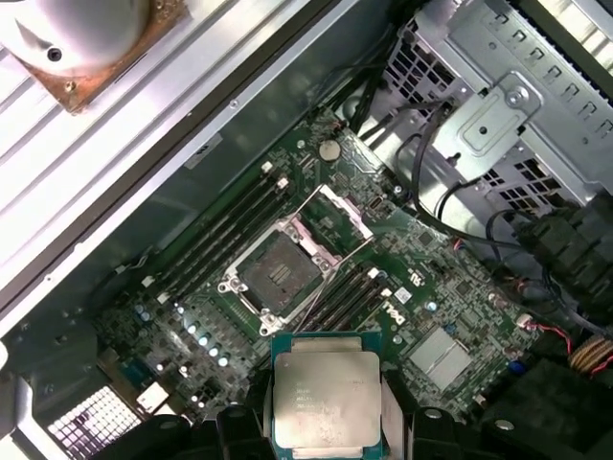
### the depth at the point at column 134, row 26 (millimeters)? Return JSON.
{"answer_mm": 355}

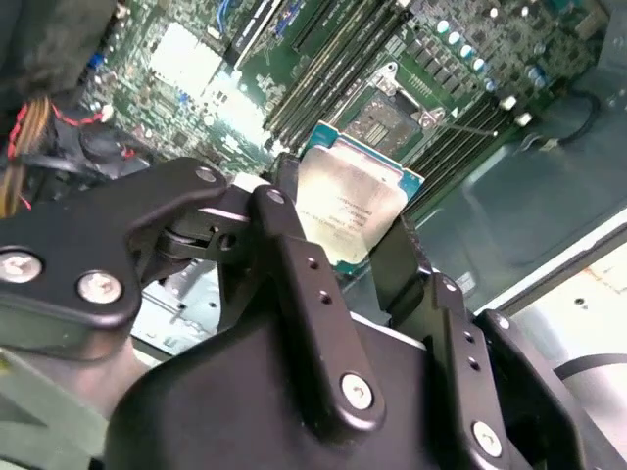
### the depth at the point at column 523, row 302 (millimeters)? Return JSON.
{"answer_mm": 235}

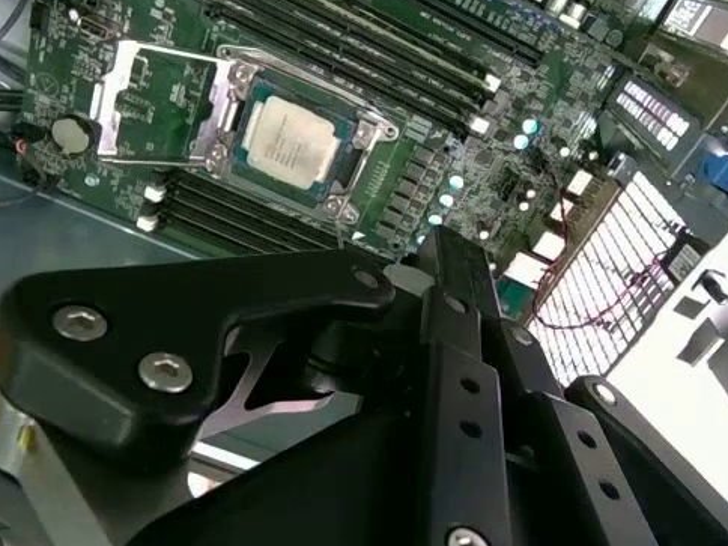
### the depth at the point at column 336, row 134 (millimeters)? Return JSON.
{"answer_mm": 331}

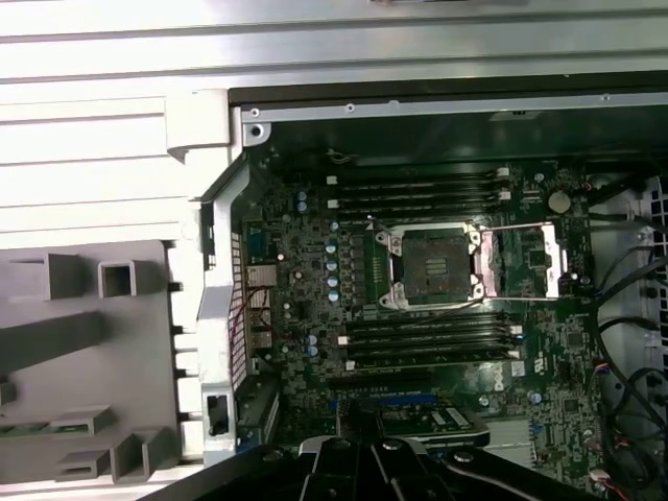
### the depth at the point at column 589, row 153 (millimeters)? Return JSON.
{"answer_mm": 363}

